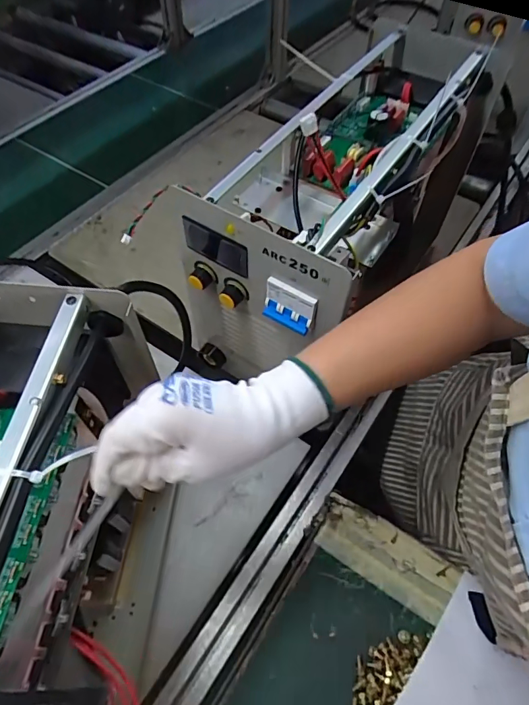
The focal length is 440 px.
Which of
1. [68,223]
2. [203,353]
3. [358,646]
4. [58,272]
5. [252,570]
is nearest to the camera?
[358,646]

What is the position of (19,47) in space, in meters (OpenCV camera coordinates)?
(-0.762, -0.950, 1.368)

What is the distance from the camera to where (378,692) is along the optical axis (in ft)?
1.432

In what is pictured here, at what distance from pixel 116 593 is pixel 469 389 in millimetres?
479

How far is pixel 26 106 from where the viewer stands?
1.172m

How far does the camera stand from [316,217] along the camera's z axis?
20.98 inches

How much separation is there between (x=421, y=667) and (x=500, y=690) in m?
0.078

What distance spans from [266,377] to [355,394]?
0.067 metres

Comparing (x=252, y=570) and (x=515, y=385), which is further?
(x=252, y=570)

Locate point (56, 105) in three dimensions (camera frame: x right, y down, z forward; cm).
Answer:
(-54.7, -64.9, 115.6)

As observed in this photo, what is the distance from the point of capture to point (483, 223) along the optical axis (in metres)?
0.889

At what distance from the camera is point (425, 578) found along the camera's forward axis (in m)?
0.499

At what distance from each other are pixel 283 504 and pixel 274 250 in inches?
13.21

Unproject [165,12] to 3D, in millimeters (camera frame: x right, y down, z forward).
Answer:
(-274, -937, 1213)

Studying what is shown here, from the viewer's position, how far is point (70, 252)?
0.801m

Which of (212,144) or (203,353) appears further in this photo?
(212,144)

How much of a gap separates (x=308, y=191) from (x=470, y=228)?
516mm

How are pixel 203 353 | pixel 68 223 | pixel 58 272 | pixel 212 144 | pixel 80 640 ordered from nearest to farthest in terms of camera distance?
pixel 80 640 < pixel 203 353 < pixel 58 272 < pixel 68 223 < pixel 212 144

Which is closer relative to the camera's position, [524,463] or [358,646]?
[524,463]

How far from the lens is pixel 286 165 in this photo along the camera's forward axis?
19.90 inches

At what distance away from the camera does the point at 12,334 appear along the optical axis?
0.386 meters

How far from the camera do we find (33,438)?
11.26 inches

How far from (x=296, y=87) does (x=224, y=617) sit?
1308mm
